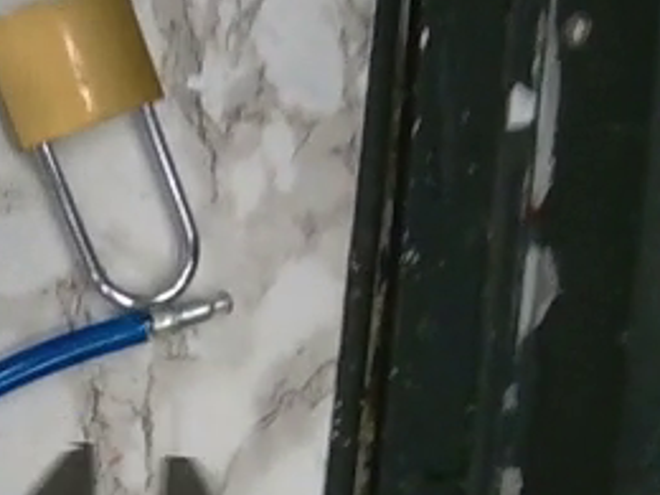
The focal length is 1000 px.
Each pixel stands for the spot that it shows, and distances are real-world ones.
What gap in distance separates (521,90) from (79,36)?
0.657 ft

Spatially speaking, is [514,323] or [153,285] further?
[514,323]

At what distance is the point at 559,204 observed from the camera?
1.509 feet

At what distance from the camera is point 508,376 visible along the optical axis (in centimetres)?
44.9

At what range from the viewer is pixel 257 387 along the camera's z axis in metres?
0.390

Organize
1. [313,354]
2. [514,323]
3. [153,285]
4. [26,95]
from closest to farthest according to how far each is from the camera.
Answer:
[26,95] < [153,285] < [313,354] < [514,323]

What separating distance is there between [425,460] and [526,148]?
5.57 inches

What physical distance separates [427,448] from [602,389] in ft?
0.309

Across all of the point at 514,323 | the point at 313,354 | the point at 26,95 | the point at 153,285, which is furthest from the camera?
the point at 514,323

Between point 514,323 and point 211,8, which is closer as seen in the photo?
point 211,8

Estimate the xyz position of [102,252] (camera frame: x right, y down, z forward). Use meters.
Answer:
(-0.084, 0.002, 0.360)

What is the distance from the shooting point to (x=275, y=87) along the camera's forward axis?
395 mm

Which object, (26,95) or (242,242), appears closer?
(26,95)

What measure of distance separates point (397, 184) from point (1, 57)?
0.559ft

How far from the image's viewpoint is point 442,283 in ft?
1.422

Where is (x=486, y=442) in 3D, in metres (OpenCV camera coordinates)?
(0.067, 0.086, 0.444)

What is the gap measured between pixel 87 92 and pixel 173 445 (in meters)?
0.135

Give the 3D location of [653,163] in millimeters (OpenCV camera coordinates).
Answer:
(144, -36, 485)

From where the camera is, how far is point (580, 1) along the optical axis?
464 mm

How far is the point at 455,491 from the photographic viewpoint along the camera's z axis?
0.436 meters

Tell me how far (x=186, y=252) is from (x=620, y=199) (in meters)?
0.210

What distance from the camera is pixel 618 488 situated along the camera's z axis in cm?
47.7

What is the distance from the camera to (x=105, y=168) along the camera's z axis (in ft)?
1.185
